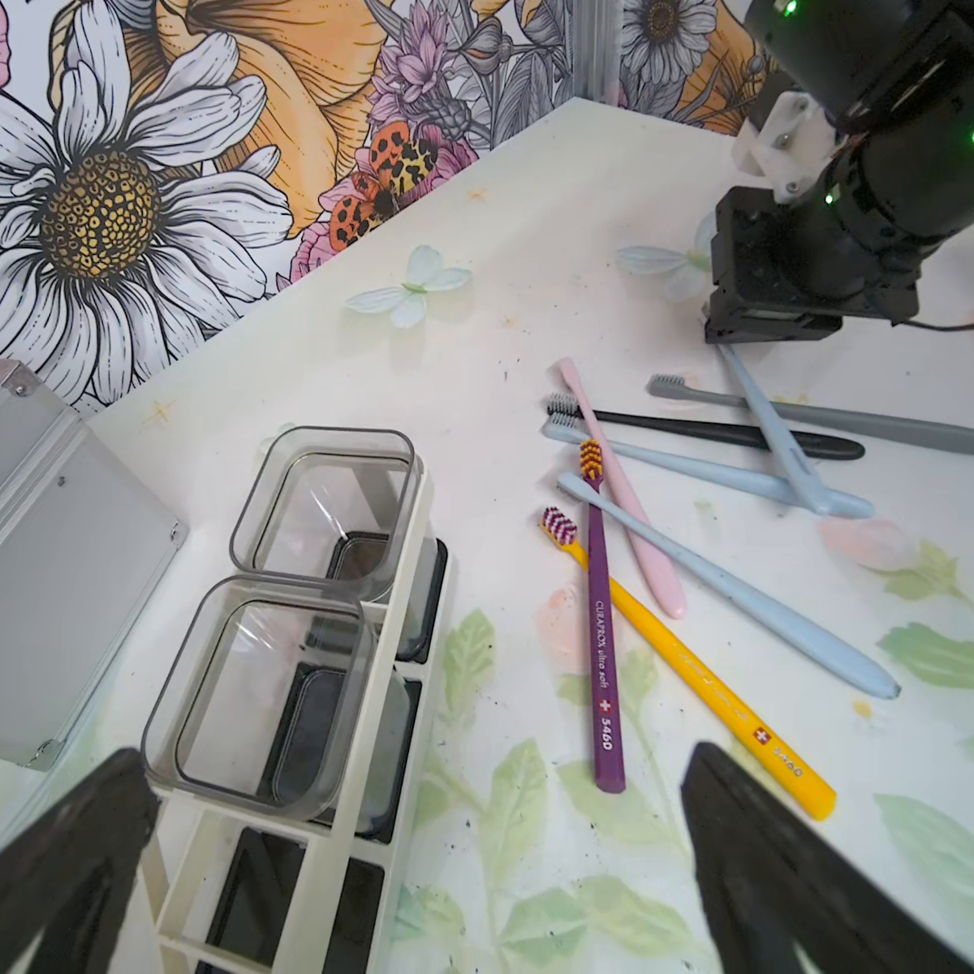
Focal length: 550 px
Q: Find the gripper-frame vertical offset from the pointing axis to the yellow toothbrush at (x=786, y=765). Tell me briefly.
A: It's 129mm down.
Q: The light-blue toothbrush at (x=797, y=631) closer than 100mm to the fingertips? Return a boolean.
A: False
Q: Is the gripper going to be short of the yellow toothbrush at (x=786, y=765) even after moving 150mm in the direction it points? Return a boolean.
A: False
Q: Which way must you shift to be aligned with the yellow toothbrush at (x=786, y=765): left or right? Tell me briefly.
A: I'd say right.
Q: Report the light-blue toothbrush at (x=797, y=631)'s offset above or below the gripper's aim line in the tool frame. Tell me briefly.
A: It's 101mm down in the gripper's frame.
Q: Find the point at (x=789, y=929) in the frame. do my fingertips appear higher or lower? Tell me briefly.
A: In the frame, the fingertips appear higher than the point at (x=789, y=929).
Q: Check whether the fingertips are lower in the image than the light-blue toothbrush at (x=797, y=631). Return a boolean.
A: True.
